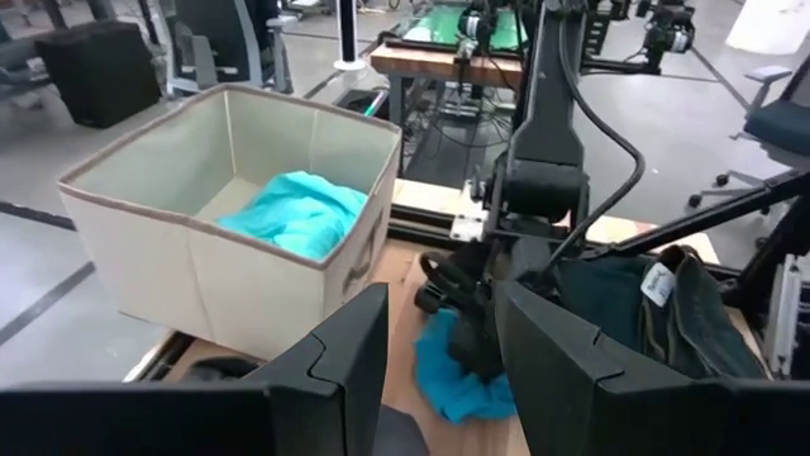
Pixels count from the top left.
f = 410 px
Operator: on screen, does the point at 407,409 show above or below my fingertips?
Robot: The point at 407,409 appears below the fingertips in the photo.
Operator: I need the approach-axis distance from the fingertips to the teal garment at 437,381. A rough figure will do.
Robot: The teal garment at 437,381 is 0.30 m ahead.
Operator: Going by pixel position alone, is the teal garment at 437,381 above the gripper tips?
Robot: No.
